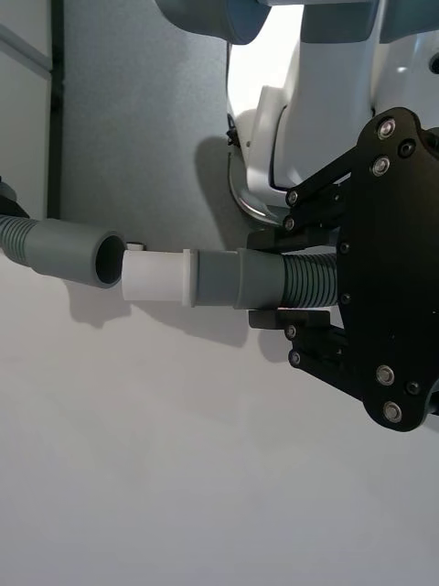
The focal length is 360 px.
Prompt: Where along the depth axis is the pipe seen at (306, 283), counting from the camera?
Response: Approximately 17.4cm

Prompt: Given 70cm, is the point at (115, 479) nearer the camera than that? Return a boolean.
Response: True

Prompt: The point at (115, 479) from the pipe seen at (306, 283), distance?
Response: Approximately 24.7cm

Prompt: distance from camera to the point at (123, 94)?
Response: Approximately 108.5cm

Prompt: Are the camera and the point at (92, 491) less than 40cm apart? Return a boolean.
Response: True

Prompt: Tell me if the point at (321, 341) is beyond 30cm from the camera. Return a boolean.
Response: False

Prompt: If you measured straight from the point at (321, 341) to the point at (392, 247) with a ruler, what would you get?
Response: Approximately 5.6cm

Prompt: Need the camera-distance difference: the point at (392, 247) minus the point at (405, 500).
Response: Approximately -12.8cm

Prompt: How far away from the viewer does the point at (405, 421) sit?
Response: Approximately 10.1cm

